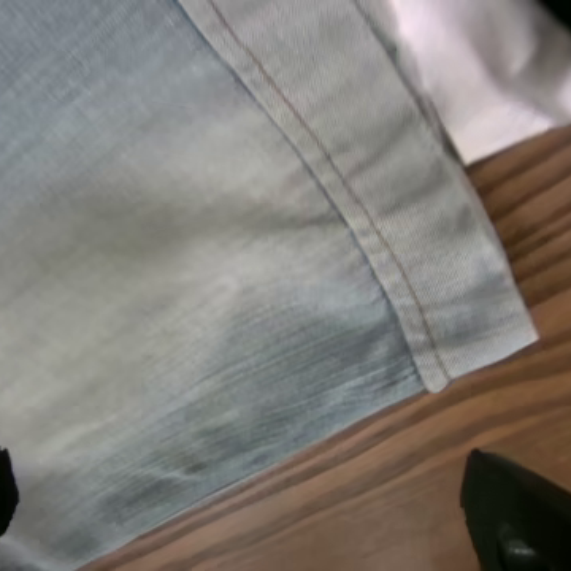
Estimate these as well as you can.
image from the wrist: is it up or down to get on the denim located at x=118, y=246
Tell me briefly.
That's a move up.

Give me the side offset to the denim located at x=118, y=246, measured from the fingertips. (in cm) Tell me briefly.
Roughly 4.1 cm left.

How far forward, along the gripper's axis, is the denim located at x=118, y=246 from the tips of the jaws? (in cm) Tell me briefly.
Around 9.0 cm to go.

